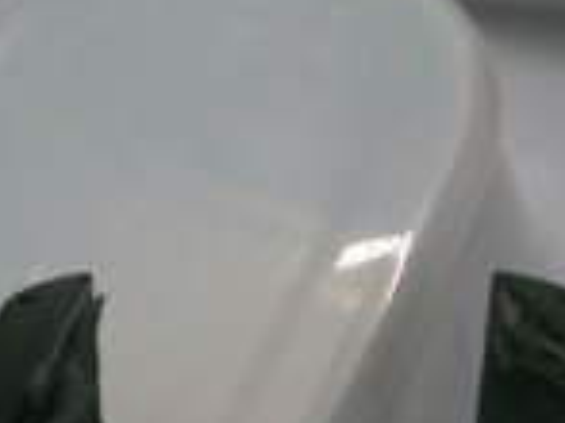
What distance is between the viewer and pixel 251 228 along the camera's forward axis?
0.113 metres

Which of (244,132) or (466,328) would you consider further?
(466,328)

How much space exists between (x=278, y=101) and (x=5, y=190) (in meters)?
0.051

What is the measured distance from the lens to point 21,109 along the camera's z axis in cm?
14.7

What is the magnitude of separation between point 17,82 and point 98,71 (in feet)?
0.062

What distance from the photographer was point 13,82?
15.2cm

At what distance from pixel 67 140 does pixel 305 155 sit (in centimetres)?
4.6

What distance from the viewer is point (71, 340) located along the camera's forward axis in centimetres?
8.1

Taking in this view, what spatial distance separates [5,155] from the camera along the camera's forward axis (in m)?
0.144

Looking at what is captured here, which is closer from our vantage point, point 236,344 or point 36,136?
point 236,344

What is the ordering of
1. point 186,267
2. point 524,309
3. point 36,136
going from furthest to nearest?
point 36,136 → point 186,267 → point 524,309

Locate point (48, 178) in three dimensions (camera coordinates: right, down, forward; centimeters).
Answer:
(-3.9, -0.5, 13.6)

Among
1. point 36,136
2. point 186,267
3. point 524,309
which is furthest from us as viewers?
point 36,136

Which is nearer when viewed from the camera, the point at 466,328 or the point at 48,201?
the point at 48,201

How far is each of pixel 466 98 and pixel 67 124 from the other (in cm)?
6.7

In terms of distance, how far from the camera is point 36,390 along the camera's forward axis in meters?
0.070

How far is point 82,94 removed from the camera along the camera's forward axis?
14.1 cm

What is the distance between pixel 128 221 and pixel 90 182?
1.2cm

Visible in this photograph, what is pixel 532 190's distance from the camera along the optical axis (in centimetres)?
16.8

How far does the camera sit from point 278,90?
4.80 inches

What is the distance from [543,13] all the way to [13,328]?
14.3 cm

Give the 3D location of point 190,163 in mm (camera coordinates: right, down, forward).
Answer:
(-14, -7, 123)

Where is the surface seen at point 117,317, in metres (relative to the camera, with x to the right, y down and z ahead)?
(-0.024, 0.015, 0.117)
